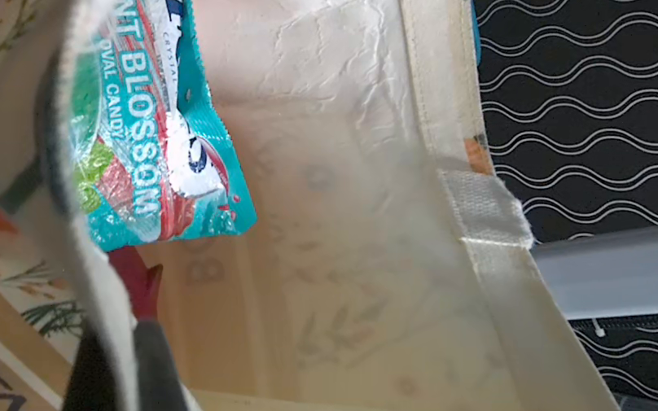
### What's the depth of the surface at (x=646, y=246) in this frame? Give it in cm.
It's 52.3 centimetres away.

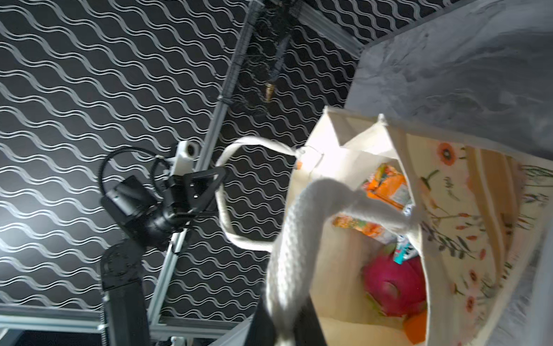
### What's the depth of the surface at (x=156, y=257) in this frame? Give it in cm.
It's 71.8 centimetres away.

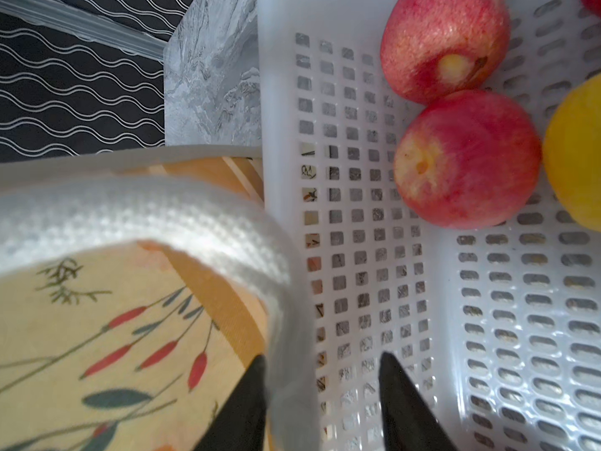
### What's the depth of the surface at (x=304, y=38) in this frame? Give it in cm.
It's 13.7 centimetres away.

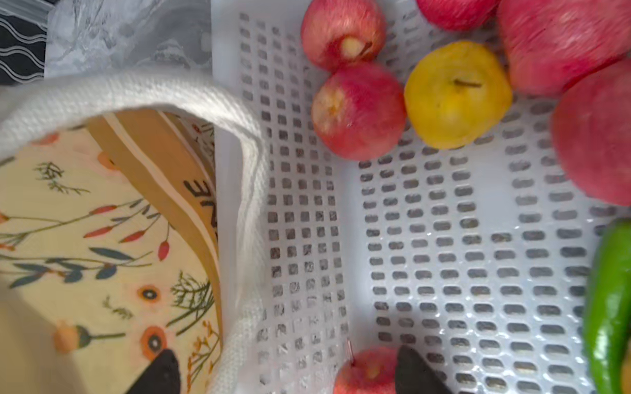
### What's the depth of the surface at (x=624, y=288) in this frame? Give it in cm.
It's 17.2 centimetres away.

